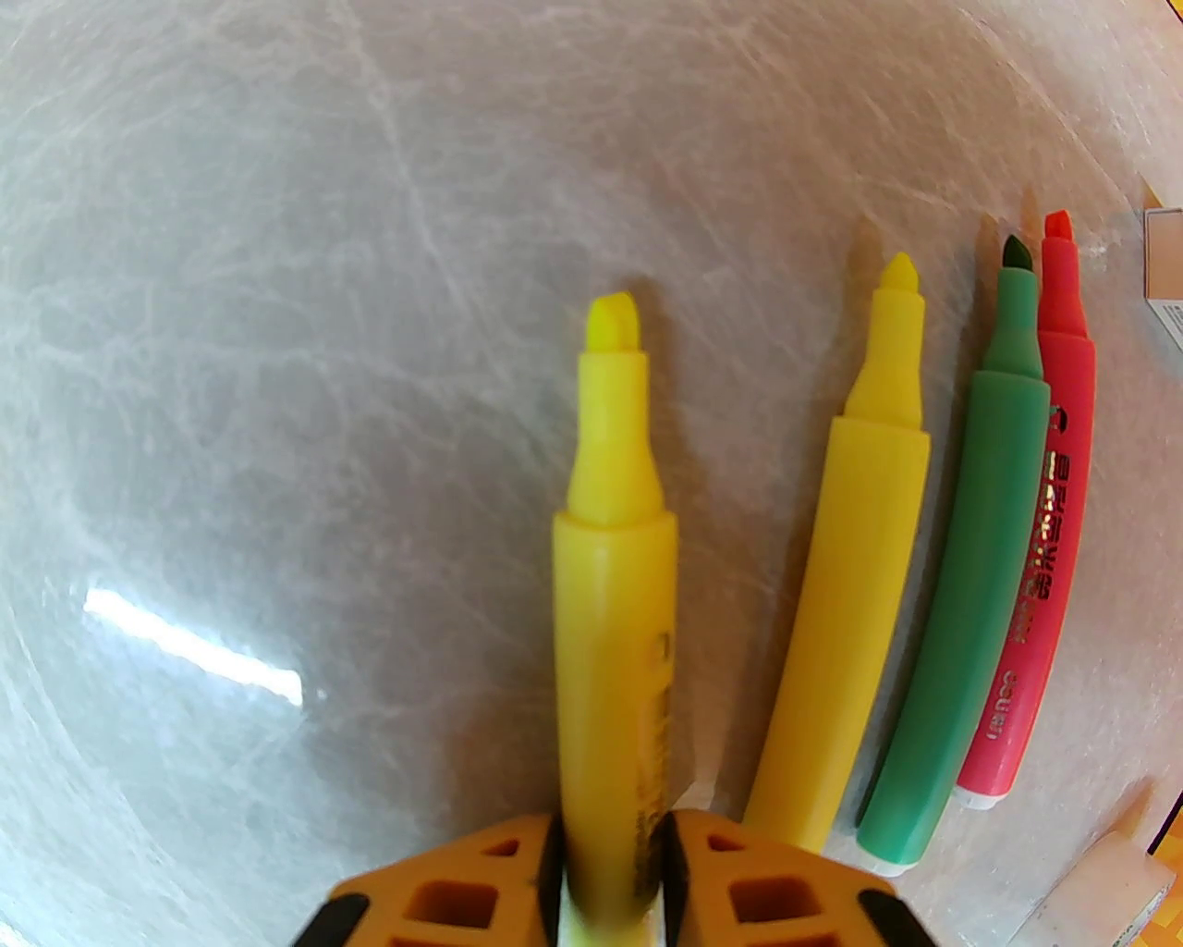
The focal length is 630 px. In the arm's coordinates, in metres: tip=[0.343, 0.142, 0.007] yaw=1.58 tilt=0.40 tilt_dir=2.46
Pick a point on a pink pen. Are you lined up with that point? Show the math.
Pink pen: at (1054, 481)
Where the gripper would land: (612, 816)
Gap right in the image ≈ 0.076 m
Gap up in the image ≈ 0.053 m
Image right, in the arm's axes = (cos(yaw), sin(yaw)) = (cos(1.58), sin(1.58)) = (-0.009, 1.000)
Image up, in the arm's axes = (-sin(yaw), cos(yaw)) = (-1.000, -0.009)
Move = gap right * image right + gap up * image up = 0.076 * (-0.009, 1.000) + 0.053 * (-1.000, -0.009) = (-0.054, 0.076) m
Goal = tip + move = (0.343, 0.142) + (-0.054, 0.076) = (0.289, 0.218) m
Length of the move = sqrt((-0.054)^2 + 0.076^2) = 0.093 m
Lined up (within 0.02 m)? 0.093 >= 0.02, so no
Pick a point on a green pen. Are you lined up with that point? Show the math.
Green pen: at (980, 517)
Where the gripper would land: (612, 816)
Gap right in the image ≈ 0.058 m
Gap up in the image ≈ 0.047 m
Image right, in the arm's axes = (cos(yaw), sin(yaw)) = (cos(1.58), sin(1.58)) = (-0.009, 1.000)
Image up, in the arm's axes = (-sin(yaw), cos(yaw)) = (-1.000, -0.009)
Move = gap right * image right + gap up * image up = 0.058 * (-0.009, 1.000) + 0.047 * (-1.000, -0.009) = (-0.048, 0.058) m
Goal = tip + move = (0.343, 0.142) + (-0.048, 0.058) = (0.295, 0.200) m
Length of the move = sqrt((-0.048)^2 + 0.058^2) = 0.075 m
Lined up (within 0.02 m)? 0.075 >= 0.02, so no
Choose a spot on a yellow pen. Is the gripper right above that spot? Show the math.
Yellow pen: at (610, 555)
Where the gripper would land: (612, 816)
Gap right in the image ≈ -0.005 m
Gap up in the image ≈ 0.047 m
Image right, in the arm's axes = (cos(yaw), sin(yaw)) = (cos(1.58), sin(1.58)) = (-0.009, 1.000)
Image up, in the arm's axes = (-sin(yaw), cos(yaw)) = (-1.000, -0.009)
Move = gap right * image right + gap up * image up = -0.005 * (-0.009, 1.000) + 0.047 * (-1.000, -0.009) = (-0.047, -0.005) m
Goal = tip + move = (0.343, 0.142) + (-0.047, -0.005) = (0.296, 0.137) m
Length of the move = sqrt((-0.047)^2 + (-0.005)^2) = 0.047 m
Lined up (within 0.02 m)? 0.047 >= 0.02, so no
